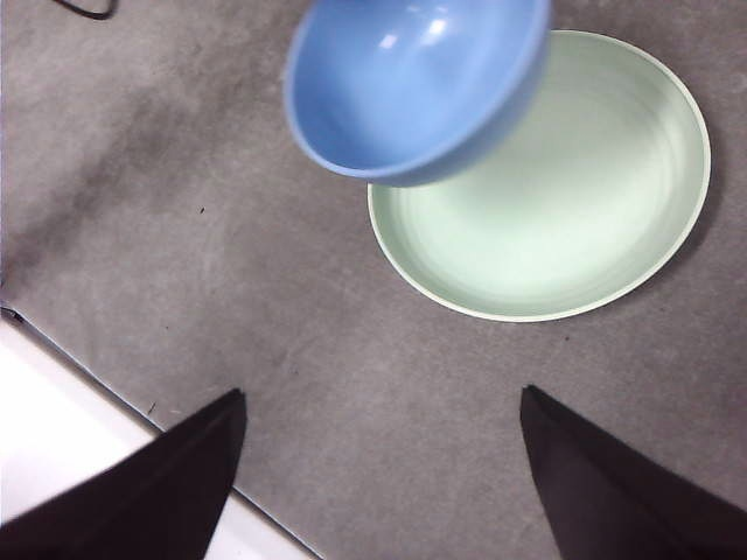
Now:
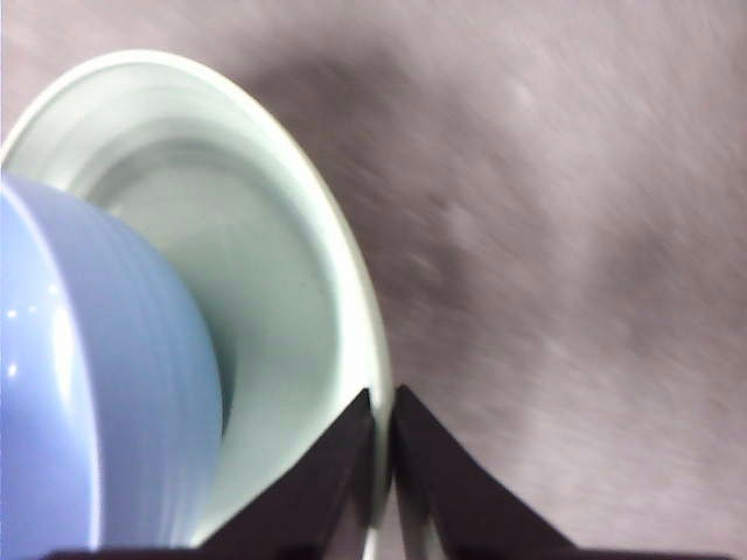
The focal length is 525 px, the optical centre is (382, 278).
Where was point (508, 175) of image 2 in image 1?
[716, 105]
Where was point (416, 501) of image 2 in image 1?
on the gripper
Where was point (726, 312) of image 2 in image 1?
out of view
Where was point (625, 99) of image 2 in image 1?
out of view
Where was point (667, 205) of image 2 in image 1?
out of view
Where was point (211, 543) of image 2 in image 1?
on the gripper
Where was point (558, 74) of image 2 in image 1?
out of view
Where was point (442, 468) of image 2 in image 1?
on the gripper
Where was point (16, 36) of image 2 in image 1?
out of view
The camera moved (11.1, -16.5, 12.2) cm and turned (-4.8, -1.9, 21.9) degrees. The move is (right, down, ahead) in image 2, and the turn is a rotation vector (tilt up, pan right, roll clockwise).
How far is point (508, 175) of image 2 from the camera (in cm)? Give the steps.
Same point in image 1: (716, 105)
Lens distortion: small
Corrected for the turn = (716, 105) rotated by (4.8, 1.9, -21.9) degrees = (652, -73)
Disparity in y = -73 - 175 = -248 px
Pixels from centre = -73 - 278 = -351 px
Depth = (focal length · move down - pixels from centre · move ahead) / disparity = (525 · (-16.5) - (-351) · 12.2) / (-248) = (-8662.5 - (-4282.2)) / (-248) = -4380.3 / (-248) = 17.7 cm
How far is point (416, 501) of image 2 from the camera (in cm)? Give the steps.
Same point in image 1: it moves with the camera, so can't triangulate
Depth ≈ 9.1 cm
